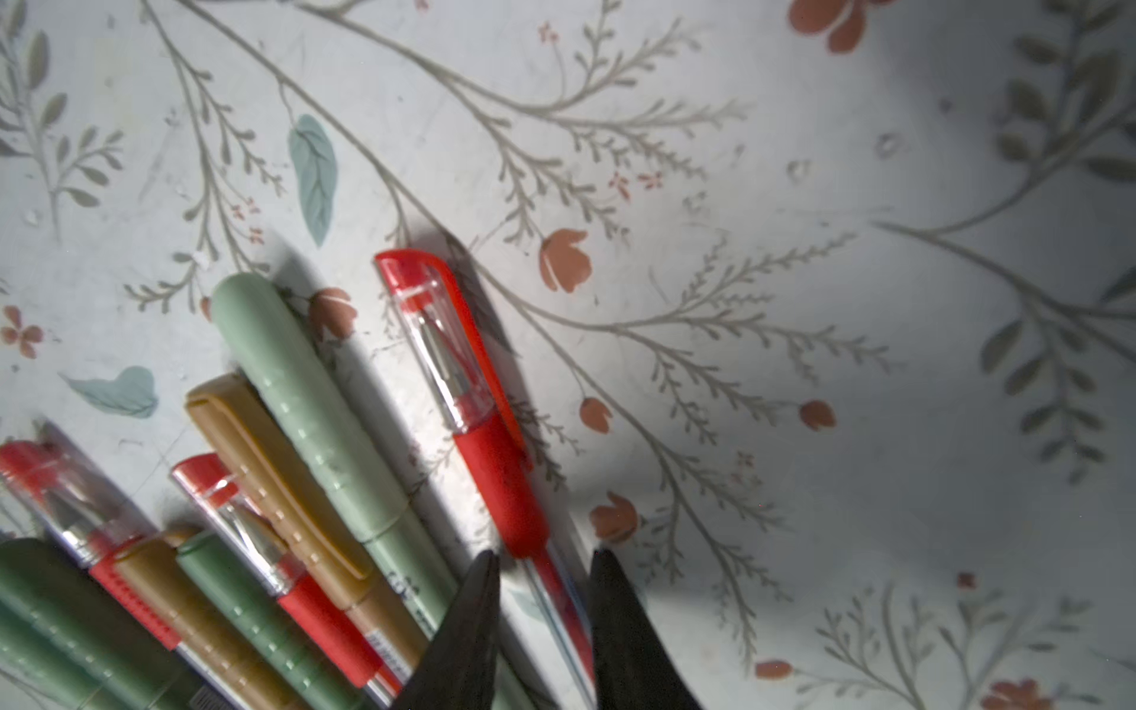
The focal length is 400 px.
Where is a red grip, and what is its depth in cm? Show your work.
Position in the image: (494, 460)
Endpoints: (478, 426), (540, 552)
Size in the image = √((540 - 478)² + (552 - 426)²) = 140 px
Actual size ≈ 3.1 cm
Depth = focal length × actual size / size in the image = 400 × 3.1 / 140 = 8.9 cm
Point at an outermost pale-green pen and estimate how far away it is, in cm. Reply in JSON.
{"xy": [270, 344], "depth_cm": 8.1}
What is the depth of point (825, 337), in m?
0.08
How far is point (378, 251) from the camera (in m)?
0.08
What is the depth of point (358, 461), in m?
0.09
